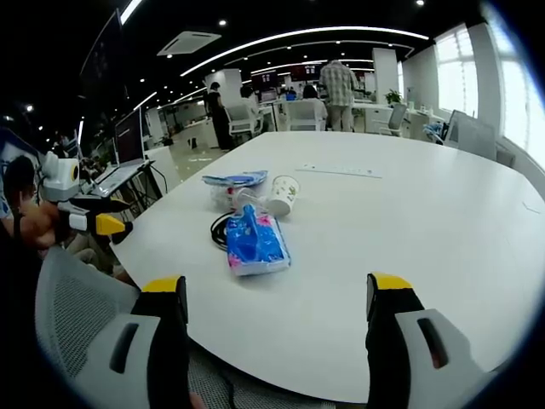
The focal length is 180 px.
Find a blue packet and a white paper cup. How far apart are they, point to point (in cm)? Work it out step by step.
Blue packet: at (256, 246), depth ≈ 29.0 cm
White paper cup: at (286, 187), depth ≈ 40.5 cm
Difference in the image plane ≈ 11.9 cm
Depth difference = 40.5 - 29.0 = 11.5 cm
Straight-line distance = √(difference in the image plane² + depth difference²) = √(11.9² + 11.5²) = 16.5 cm
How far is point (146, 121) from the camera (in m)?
4.30
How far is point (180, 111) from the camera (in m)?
4.84
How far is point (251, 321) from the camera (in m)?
0.21
